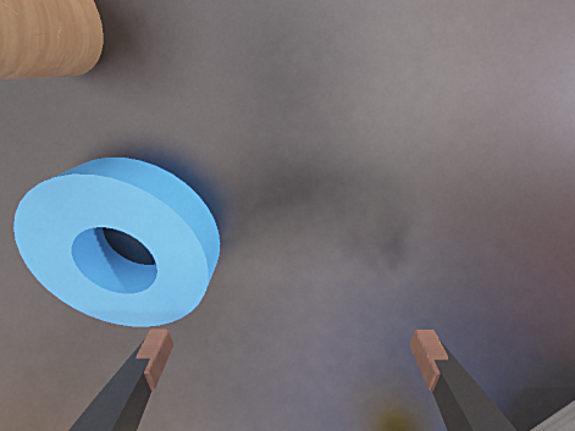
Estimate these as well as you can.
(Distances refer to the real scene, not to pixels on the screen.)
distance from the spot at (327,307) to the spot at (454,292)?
6.2cm
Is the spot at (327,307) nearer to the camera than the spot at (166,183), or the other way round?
the spot at (166,183)
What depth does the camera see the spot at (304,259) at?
12.6cm
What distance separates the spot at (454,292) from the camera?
13.3cm
